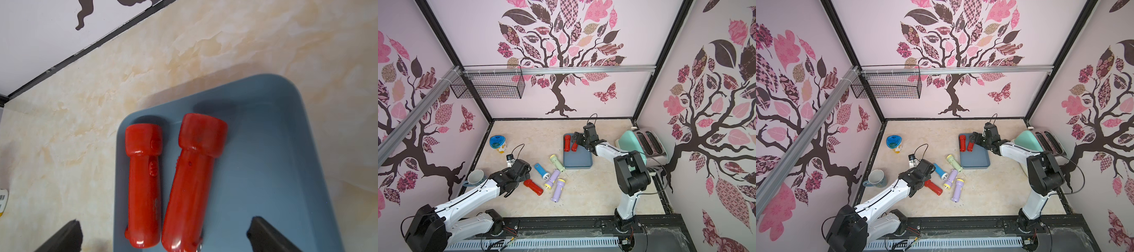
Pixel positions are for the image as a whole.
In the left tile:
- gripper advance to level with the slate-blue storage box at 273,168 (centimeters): 6.6
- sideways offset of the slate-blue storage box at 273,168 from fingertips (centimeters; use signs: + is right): 9.7
